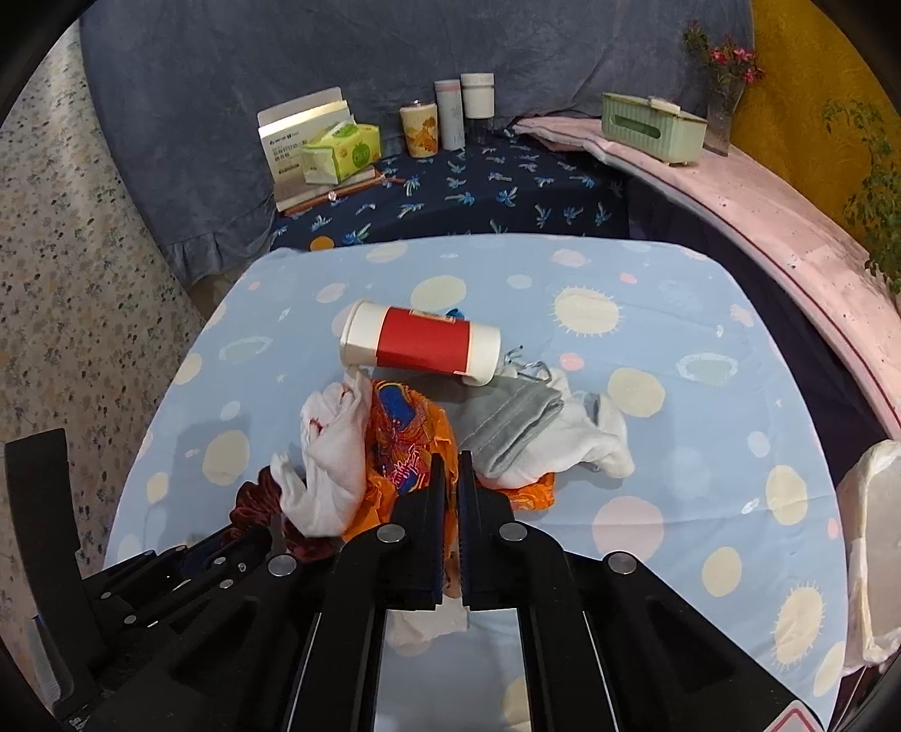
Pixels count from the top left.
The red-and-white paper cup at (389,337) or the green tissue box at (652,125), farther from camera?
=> The green tissue box sits farther back.
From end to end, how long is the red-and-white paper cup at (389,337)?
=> 0.087 m or so.
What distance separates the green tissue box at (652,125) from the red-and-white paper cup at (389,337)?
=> Best guess: 0.629 m.
